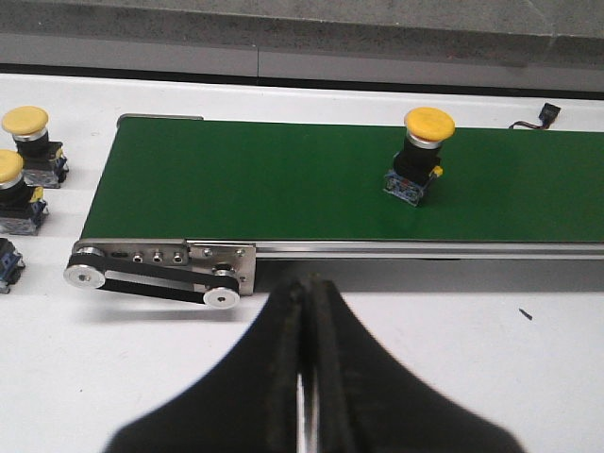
Guess how far the point at <94, 36> is from the lens.
Answer:
Somewhere near 567 mm.
What's the distance between the point at <584, 100> and the point at <65, 80>?
Answer:
I'd say 700 mm.
Compare the depth of the point at <65, 80> and the point at <404, 160>; which is closer to the camera?
Answer:
The point at <404, 160> is closest.
